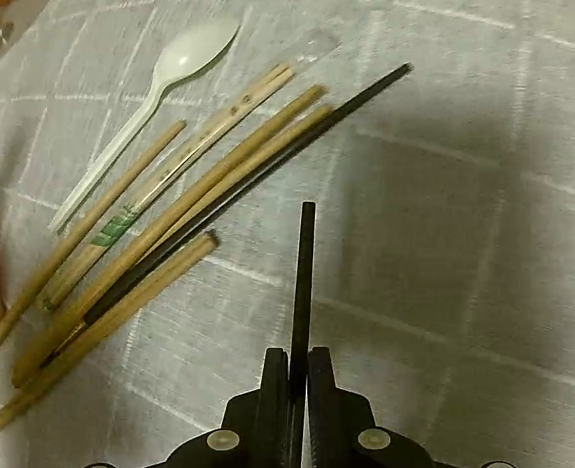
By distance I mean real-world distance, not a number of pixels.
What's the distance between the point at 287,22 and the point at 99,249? 0.151m
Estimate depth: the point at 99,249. 0.198m
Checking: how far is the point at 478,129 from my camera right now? 0.151m
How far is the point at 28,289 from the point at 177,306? 0.113m
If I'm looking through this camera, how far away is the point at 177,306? 0.181m
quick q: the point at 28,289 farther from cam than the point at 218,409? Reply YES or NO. YES
